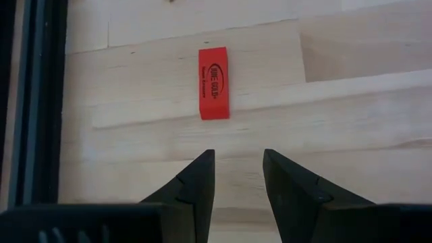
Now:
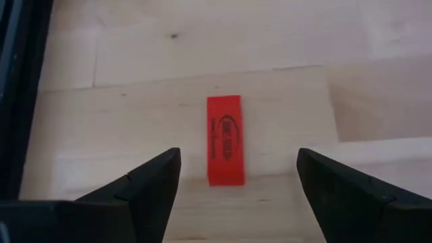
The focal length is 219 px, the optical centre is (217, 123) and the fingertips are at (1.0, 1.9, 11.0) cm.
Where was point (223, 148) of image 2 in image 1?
[211, 89]
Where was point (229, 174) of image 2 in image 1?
[216, 110]
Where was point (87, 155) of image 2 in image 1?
[108, 101]
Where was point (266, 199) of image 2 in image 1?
[248, 128]
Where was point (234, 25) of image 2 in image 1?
out of view
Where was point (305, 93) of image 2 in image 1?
[280, 43]
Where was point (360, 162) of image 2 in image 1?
[321, 98]
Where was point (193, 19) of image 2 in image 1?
out of view
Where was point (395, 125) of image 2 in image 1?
[352, 66]
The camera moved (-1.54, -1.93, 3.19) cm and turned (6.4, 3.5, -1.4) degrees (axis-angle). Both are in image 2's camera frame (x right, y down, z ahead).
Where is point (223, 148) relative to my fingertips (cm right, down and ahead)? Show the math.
Same point in image 1: (211, 89)
Lens distortion: small
Corrected for the turn = (211, 89) rotated by (-6.4, -3.5, 1.4) degrees = (198, 113)
Shift in y = 113 − 148 = -35 px
Pixels from centre = 113 − 123 = -10 px
Depth = (focal length × move down − pixels from centre × move ahead) / shift = (219 × (-1.93) − (-10) × 3.19) / (-35) = (-422.67 − (-31.9)) / (-35) = -390.77 / (-35) = 11.2 cm
Right of the camera = (x − centre x) × depth / focal length = (223 − 217) × 11.2 / 219 = 0.3 cm
Down from the camera = (y − centre y) × depth / focal length = (148 − 123) × 11.2 / 219 = 1.3 cm
From the fingertips = (right, down, depth) − fingertips = (0.3, 1.3, 11.2) − (1.0, 1.9, 11.0) = (-0.7, -0.6, 0.2) cm
If I closed now, would that point be between the fingertips? yes
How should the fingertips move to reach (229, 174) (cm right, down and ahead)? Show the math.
Same point in image 1: (216, 110)
Lens distortion: small
Corrected for the turn = (216, 110) rotated by (-6.4, -3.5, 1.4) degrees = (203, 134)
Shift in y = 134 − 174 = -40 px
Pixels from centre = 134 − 123 = 11 px
Depth = (focal length × move down − pixels from centre × move ahead) / shift = (219 × (-1.93) − 11 × 3.19) / (-40) = (-422.67 − 35.09) / (-40) = -457.76 / (-40) = 11.4 cm
Right of the camera = (x − centre x) × depth / focal length = (229 − 217) × 11.4 / 219 = 0.6 cm
Down from the camera = (y − centre y) × depth / focal length = (174 − 123) × 11.4 / 219 = 2.7 cm
From the fingertips = (right, down, depth) − fingertips = (0.6, 2.7, 11.4) − (1.0, 1.9, 11.0) = (-0.4, 0.8, 0.4) cm
If I closed now, would that point be between the fingertips? yes
